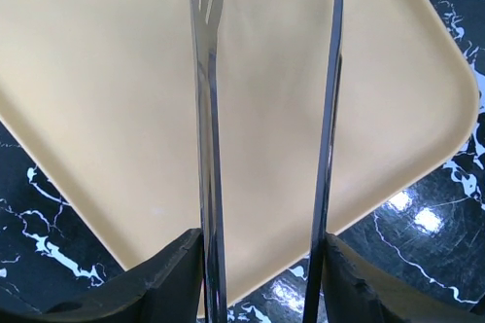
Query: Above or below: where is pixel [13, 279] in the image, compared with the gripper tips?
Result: below
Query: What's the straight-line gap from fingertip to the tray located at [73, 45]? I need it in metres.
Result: 0.160 metres
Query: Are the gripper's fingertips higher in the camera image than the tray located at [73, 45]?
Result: no
